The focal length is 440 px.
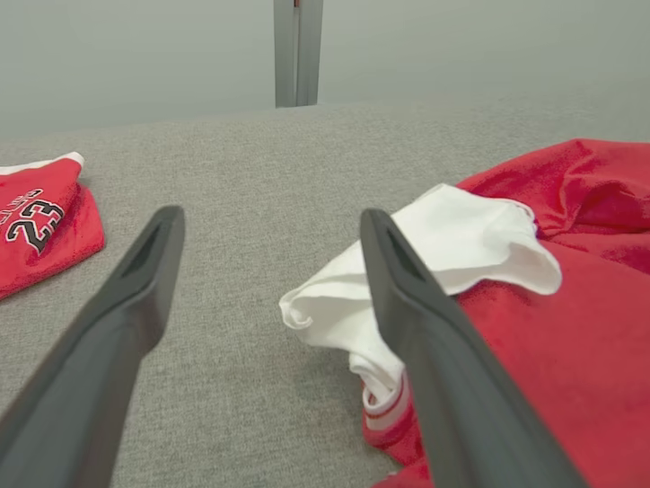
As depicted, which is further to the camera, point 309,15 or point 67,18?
point 309,15

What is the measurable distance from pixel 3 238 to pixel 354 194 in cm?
22.3

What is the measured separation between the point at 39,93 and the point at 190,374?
2.040 feet

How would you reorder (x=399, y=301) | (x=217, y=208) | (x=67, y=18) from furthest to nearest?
(x=67, y=18) → (x=217, y=208) → (x=399, y=301)

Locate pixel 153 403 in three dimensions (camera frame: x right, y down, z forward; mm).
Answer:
(-74, 70, 188)

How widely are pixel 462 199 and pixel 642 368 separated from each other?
9.5 centimetres

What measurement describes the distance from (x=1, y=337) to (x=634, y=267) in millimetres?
321

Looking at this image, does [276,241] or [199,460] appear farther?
[276,241]

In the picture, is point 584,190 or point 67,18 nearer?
point 584,190

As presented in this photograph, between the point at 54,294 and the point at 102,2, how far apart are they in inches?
20.60

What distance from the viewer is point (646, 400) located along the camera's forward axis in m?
0.19

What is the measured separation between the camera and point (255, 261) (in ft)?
0.83

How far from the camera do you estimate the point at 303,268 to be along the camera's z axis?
0.25 m

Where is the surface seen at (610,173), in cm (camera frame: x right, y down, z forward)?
(15.8, -4.0, 26.6)

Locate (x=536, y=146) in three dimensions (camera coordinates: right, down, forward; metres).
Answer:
(0.170, -0.081, 0.379)

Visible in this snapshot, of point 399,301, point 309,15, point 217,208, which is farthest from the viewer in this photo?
point 309,15

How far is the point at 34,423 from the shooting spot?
0.06m

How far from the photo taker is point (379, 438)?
0.583 feet

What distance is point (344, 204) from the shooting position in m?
0.30

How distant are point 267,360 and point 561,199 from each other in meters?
0.18

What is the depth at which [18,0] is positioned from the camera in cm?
51.2

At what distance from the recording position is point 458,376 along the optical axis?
70mm

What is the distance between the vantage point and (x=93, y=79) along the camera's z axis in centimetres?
61.1
